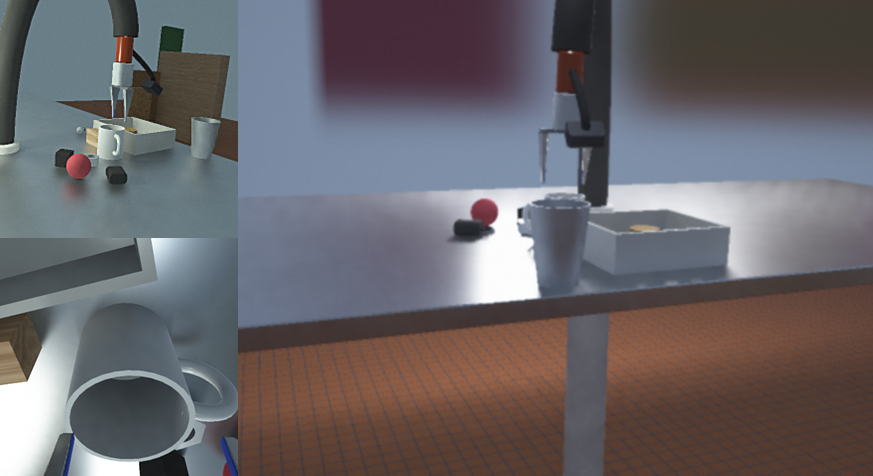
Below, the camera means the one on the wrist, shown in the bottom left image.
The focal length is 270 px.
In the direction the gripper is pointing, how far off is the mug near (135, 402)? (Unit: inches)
about 2.7 in
